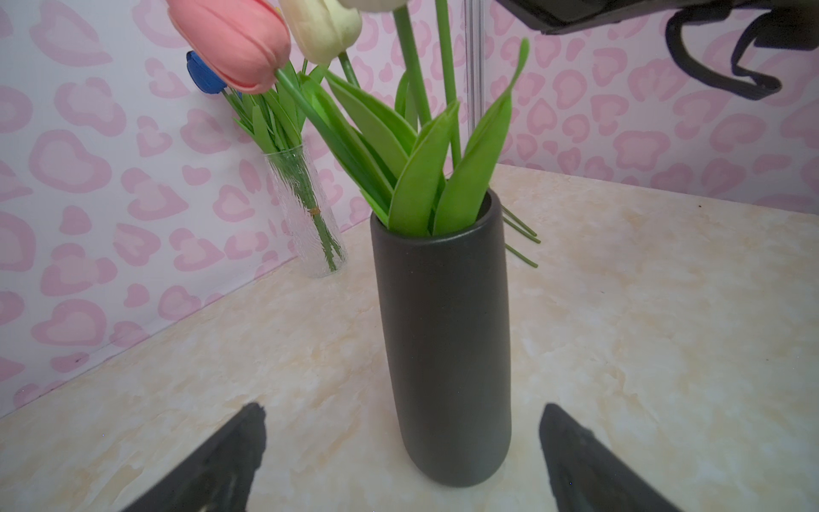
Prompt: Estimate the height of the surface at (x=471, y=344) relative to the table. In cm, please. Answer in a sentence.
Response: Its height is 15.1 cm.

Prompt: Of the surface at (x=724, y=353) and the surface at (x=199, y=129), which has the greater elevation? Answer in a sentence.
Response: The surface at (x=199, y=129) is higher.

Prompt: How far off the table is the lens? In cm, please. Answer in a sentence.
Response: The camera is at 27.8 cm.

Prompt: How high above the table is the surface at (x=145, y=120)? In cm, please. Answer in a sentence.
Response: Its height is 26.5 cm.

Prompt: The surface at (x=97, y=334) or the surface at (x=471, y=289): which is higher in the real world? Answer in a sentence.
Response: The surface at (x=471, y=289) is higher.

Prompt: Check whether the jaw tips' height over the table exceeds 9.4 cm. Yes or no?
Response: Yes

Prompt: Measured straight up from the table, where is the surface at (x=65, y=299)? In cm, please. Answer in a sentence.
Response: Its height is 9.1 cm.

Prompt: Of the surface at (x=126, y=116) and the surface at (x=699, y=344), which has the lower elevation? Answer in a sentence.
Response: It's the surface at (x=699, y=344).

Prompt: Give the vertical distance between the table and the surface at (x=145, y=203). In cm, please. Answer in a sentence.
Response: Its height is 16.9 cm.

